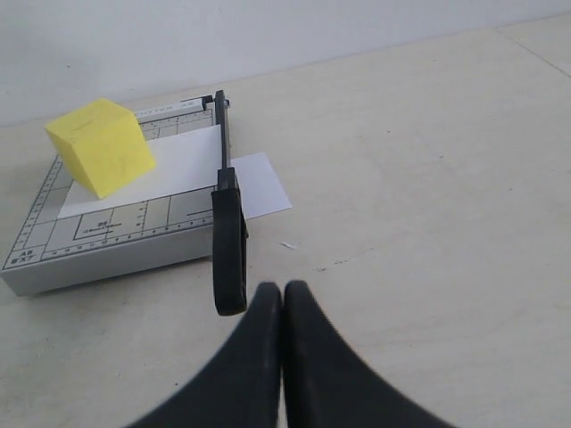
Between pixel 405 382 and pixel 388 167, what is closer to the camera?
pixel 405 382

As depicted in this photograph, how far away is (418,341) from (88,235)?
0.268 meters

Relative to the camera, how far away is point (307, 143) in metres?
0.495

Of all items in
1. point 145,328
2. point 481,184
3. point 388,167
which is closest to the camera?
point 145,328

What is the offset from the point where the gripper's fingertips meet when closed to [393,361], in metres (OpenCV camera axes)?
(0.069, 0.073, 0.158)

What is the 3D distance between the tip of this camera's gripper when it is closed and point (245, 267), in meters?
0.244

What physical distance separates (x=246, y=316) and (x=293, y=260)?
0.265m

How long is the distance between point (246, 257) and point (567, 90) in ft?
1.320

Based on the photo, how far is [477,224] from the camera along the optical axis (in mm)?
356

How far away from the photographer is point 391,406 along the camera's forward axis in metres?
0.064

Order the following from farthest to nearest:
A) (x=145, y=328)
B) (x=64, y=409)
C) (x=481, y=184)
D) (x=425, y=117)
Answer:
(x=425, y=117) > (x=481, y=184) > (x=145, y=328) > (x=64, y=409)

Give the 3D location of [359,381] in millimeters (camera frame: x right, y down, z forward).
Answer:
(12, 30, 72)

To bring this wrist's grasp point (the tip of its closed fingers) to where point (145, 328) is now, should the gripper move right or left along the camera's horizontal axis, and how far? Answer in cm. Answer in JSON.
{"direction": "left", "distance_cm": 10.3}

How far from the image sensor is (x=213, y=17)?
1.986 ft

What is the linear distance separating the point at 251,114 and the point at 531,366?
1.369 feet

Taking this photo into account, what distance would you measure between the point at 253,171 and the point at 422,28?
37.0 centimetres

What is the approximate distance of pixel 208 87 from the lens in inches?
26.05

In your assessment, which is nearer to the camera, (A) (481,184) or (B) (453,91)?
(A) (481,184)

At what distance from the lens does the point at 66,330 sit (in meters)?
0.342

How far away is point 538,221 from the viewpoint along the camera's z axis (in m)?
0.348

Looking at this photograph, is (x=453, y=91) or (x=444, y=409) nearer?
(x=444, y=409)

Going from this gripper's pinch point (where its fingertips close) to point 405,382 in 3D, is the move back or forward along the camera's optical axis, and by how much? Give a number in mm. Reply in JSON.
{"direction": "forward", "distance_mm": 147}

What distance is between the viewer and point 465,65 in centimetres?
57.6

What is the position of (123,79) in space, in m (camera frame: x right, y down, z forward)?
(-0.236, -0.169, 0.649)

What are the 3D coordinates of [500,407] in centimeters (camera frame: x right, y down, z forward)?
(12.1, 11.8, 24.7)

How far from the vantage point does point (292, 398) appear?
0.297 feet

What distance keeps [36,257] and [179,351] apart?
14.7 centimetres
